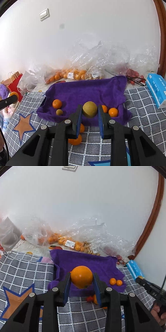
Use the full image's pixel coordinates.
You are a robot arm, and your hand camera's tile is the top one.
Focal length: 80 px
depth to the yellow-green round fruit at 89,109	102 mm
lens-to-small greenish fruit at 59,112 distance	275 mm
the small greenish fruit at 59,112 / the grey checked cloth at 145,121 distance	308 mm
the grey checked cloth at 145,121 camera depth	169 mm
true distance the yellow-green round fruit at 89,109 to pixel 53,47	553 mm
nearest pick (pixel 108,117, pixel 72,140)	pixel 108,117
dist pixel 62,88 to pixel 39,30	488 mm
